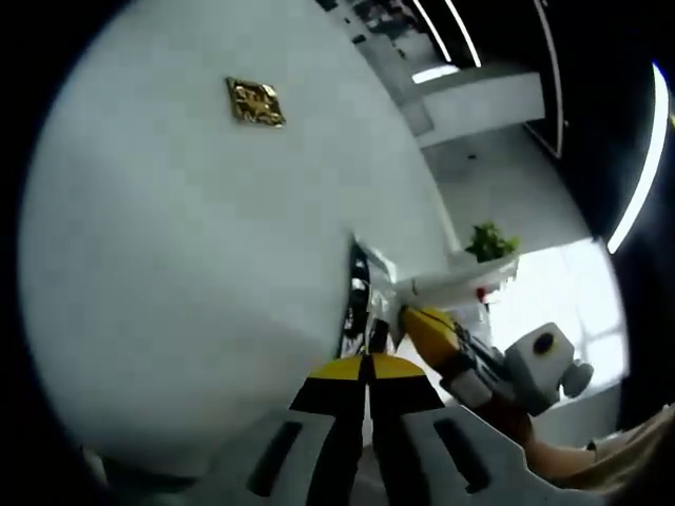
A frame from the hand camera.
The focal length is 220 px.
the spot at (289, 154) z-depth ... 7.5 inches.
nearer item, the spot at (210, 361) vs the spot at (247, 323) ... The spot at (210, 361).
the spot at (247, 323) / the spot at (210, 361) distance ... 1.4 inches.
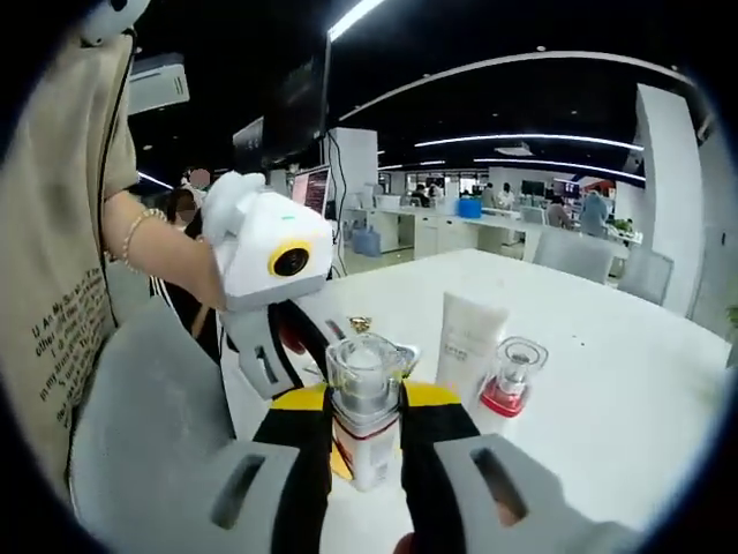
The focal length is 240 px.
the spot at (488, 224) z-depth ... 91.6 inches.
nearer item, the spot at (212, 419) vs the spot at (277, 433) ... The spot at (277, 433).
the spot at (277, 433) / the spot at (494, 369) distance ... 6.4 inches.
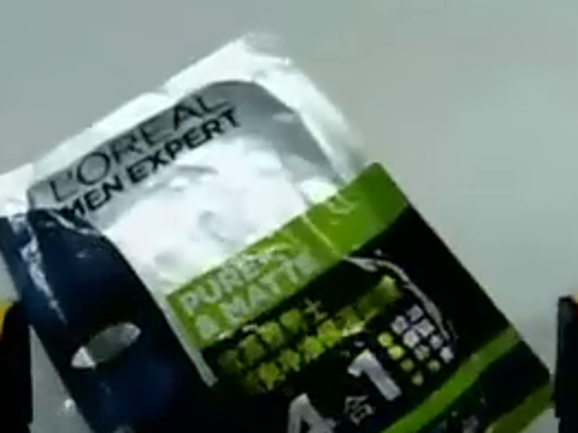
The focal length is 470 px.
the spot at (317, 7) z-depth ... 6.3 inches.
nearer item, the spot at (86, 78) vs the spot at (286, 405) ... The spot at (286, 405).
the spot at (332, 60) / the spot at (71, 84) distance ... 3.8 inches.
